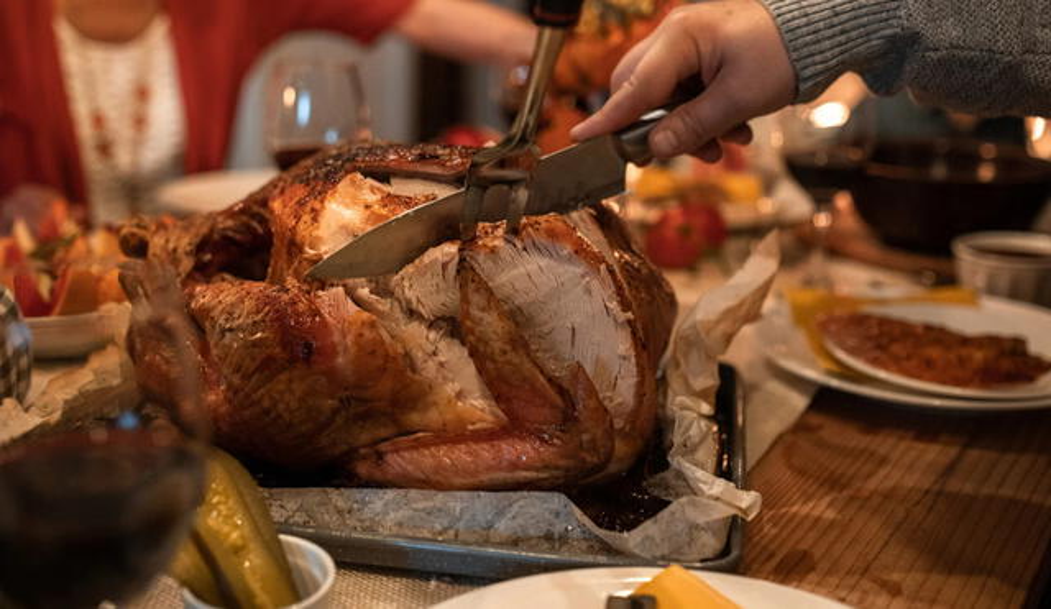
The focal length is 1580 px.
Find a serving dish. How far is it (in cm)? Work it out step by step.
Location: (524, 545)
Opposite edges: (284, 532), (741, 483)
Span in the image = sqrt((741 - 284)^2 + (532 - 483)^2) = 460 px
Real span ≈ 27.9 cm
Depth = focal length * real span / span in the image = 1580 * 27.9 / 460 = 95.8 cm
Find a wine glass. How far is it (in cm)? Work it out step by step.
Location: (825, 161)
Opposite edges: (813, 286), (833, 94)
Span in the image = sqrt((833 - 813)^2 + (286 - 94)^2) = 193 px
Real span ≈ 20.2 cm
Depth = focal length * real span / span in the image = 1580 * 20.2 / 193 = 165.4 cm
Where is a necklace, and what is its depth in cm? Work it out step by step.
Location: (110, 135)
Opposite edges: (128, 210), (137, 45)
Span in the image = sqrt((137 - 128)^2 + (210 - 45)^2) = 165 px
Real span ≈ 23.9 cm
Depth = focal length * real span / span in the image = 1580 * 23.9 / 165 = 228.9 cm
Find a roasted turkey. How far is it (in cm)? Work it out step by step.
Location: (411, 332)
Opposite edges: (125, 288), (652, 371)
Span in the image = sqrt((652 - 125)^2 + (371 - 288)^2) = 533 px
Real span ≈ 34.3 cm
Depth = focal length * real span / span in the image = 1580 * 34.3 / 533 = 101.7 cm
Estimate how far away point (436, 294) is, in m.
1.027
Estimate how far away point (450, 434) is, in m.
1.024
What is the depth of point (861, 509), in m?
1.072
